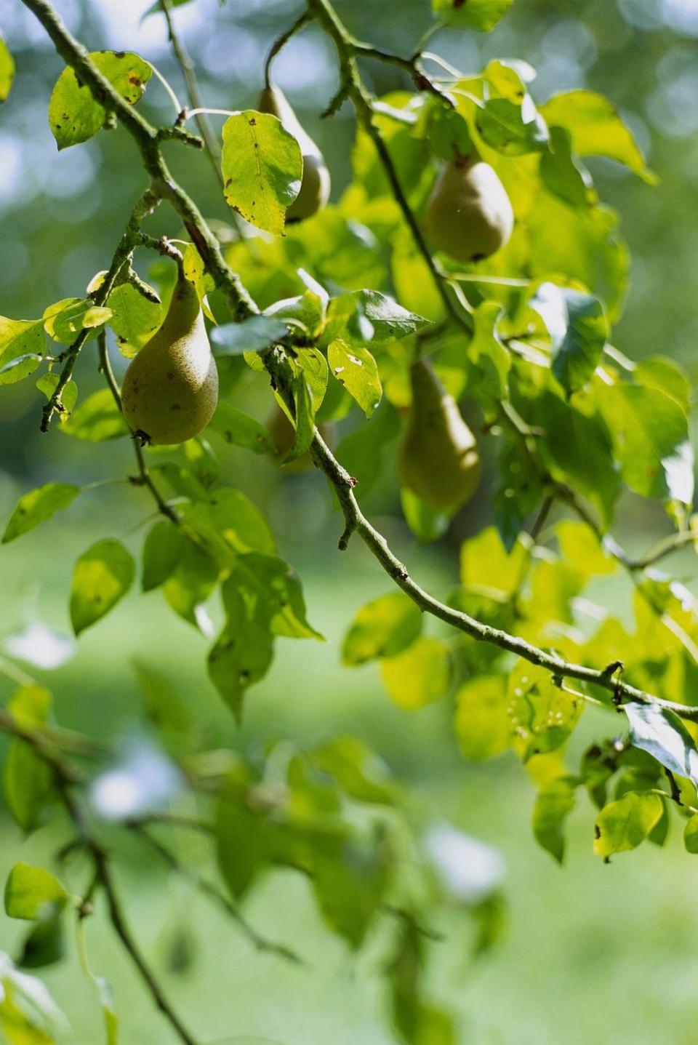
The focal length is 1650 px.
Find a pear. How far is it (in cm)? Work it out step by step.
Pixel: (174, 375)
Opposite edges: (159, 442), (190, 283)
Apparent span = sqrt((190 - 159)^2 + (442 - 283)^2) = 162 px
True span ≈ 8.5 cm
Depth = focal length * true span / apparent span = 1650 * 8.5 / 162 = 86.6 cm
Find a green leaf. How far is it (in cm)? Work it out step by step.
Pixel: (260, 169)
Opposite edges: (250, 110), (273, 232)
Apparent span = sqrt((273 - 250)^2 + (232 - 110)^2) = 124 px
True span ≈ 6.7 cm
Depth = focal length * true span / apparent span = 1650 * 6.7 / 124 = 89.2 cm
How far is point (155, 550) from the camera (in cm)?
104.7
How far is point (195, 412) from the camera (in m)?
0.87
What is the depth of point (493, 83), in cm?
103.2
